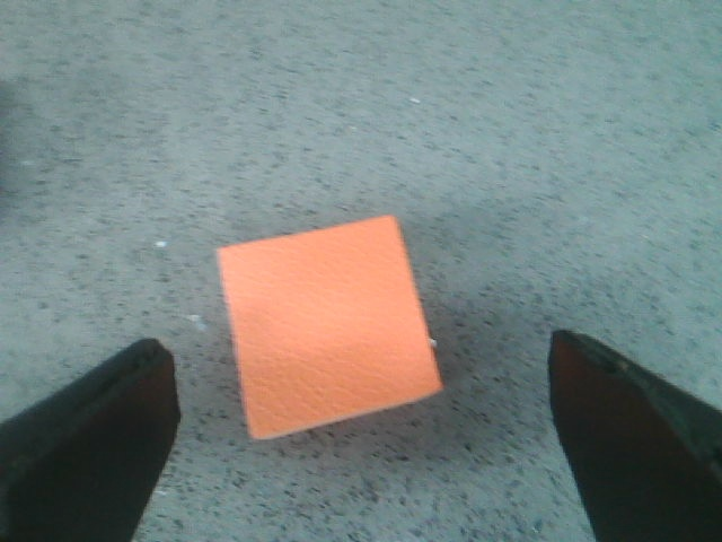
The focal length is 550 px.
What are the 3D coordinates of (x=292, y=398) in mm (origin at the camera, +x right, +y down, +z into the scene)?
(-21, 47, 171)

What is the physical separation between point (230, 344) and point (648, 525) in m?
0.184

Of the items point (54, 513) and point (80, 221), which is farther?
point (80, 221)

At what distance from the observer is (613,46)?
290mm

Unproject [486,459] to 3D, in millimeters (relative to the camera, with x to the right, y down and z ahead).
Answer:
(49, 84, 219)

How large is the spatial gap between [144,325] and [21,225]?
7.0 centimetres

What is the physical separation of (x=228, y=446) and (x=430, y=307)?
0.099 meters

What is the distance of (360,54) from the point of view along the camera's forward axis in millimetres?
279

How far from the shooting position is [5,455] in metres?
0.065

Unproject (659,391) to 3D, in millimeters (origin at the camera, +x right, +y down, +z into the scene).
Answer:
(42, 20, 79)

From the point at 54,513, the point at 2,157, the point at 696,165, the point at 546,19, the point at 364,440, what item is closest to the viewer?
the point at 54,513

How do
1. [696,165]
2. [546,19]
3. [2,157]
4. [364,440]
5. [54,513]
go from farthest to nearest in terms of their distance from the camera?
[546,19] > [696,165] > [2,157] > [364,440] > [54,513]

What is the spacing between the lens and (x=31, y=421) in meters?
0.071

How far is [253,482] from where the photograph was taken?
21.7 cm

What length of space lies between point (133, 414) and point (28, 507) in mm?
23

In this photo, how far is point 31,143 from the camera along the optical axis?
0.252m

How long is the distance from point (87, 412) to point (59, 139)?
218 millimetres

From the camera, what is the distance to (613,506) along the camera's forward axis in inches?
3.38

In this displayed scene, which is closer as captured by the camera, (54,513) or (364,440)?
(54,513)

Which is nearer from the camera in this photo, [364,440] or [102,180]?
[364,440]

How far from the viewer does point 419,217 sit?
0.824 feet

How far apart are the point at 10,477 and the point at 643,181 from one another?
272mm

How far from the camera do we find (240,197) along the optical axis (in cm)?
25.0
